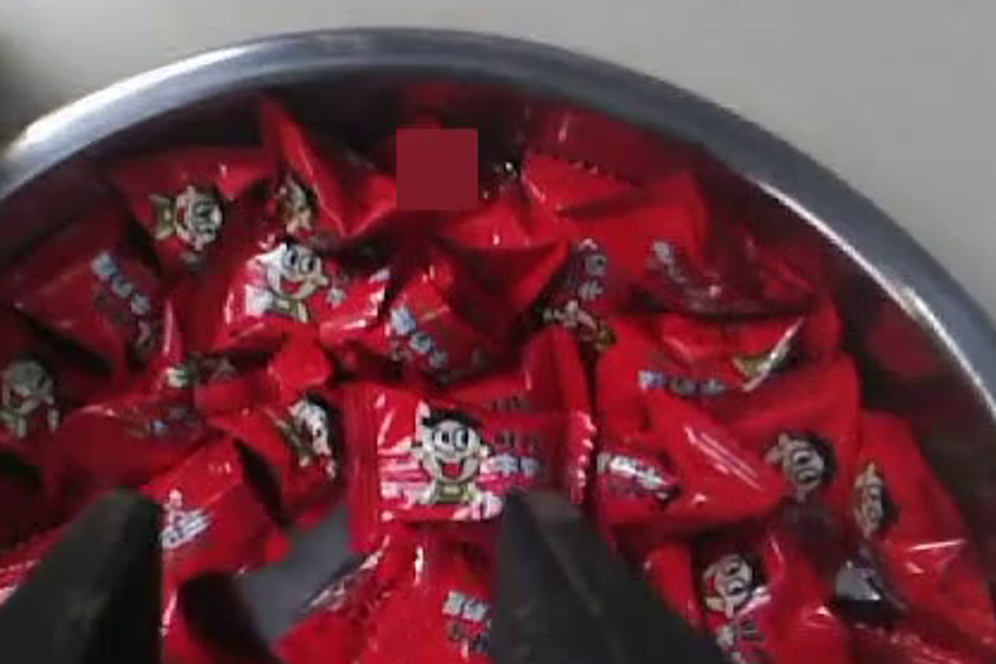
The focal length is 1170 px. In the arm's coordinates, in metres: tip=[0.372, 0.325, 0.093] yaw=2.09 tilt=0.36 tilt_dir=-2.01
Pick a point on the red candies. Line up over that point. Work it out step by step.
Red candies: pixel (447, 443)
Spot straight below the gripper: (421, 425)
Gap right in the picture ≈ 0.004 m
Gap up in the picture ≈ -0.003 m
Picture right, in the arm's axes = (cos(yaw), sin(yaw)) = (cos(2.09), sin(2.09)) = (-0.496, 0.868)
Picture up, in the arm's axes = (-sin(yaw), cos(yaw)) = (-0.868, -0.496)
Move = gap right · picture right + gap up · picture up = 0.004 · (-0.496, 0.868) + (-0.003) · (-0.868, -0.496) = (0.001, 0.005) m
Target = tip + move = (0.372, 0.325) + (0.001, 0.005) = (0.373, 0.330) m
Distance to move = √(0.001² + 0.005²) = 0.005 m
Lined up before moving (within 0.02 m)? 0.005 < 0.02, so yes
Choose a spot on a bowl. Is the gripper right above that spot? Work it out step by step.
Bowl: pixel (985, 388)
Spot straight below the gripper: (421, 425)
Gap right in the picture ≈ 0.086 m
Gap up in the picture ≈ 0.011 m
Picture right, in the arm's axes = (cos(yaw), sin(yaw)) = (cos(2.09), sin(2.09)) = (-0.496, 0.868)
Picture up, in the arm's axes = (-sin(yaw), cos(yaw)) = (-0.868, -0.496)
Move = gap right · picture right + gap up · picture up = 0.086 · (-0.496, 0.868) + 0.011 · (-0.868, -0.496) = (-0.052, 0.069) m
Target = tip + move = (0.372, 0.325) + (-0.052, 0.069) = (0.320, 0.394) m
Distance to move = √((-0.052)² + 0.069²) = 0.086 m
Lined up (within 0.02 m)? 0.086 ≥ 0.02, so no
